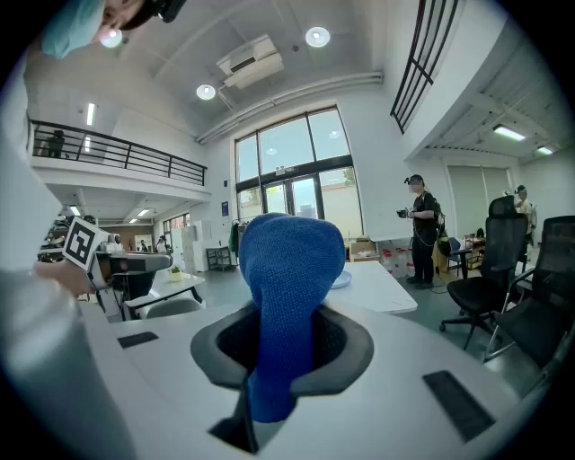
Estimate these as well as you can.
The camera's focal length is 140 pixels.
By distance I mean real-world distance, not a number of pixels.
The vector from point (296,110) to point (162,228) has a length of 803cm.
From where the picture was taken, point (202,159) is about 426cm away.
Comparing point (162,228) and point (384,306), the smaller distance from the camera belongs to point (384,306).
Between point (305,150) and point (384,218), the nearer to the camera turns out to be point (384,218).
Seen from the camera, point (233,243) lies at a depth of 357cm.
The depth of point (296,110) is 324cm.
